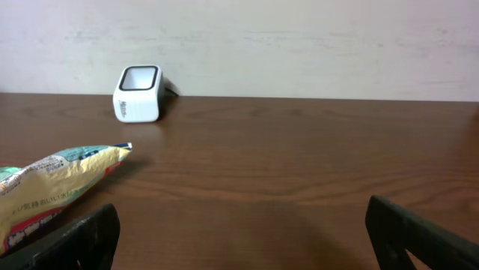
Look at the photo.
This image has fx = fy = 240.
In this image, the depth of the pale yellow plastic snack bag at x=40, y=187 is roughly 25 centimetres.
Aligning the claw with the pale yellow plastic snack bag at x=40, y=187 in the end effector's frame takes 20 centimetres left and 8 centimetres down.
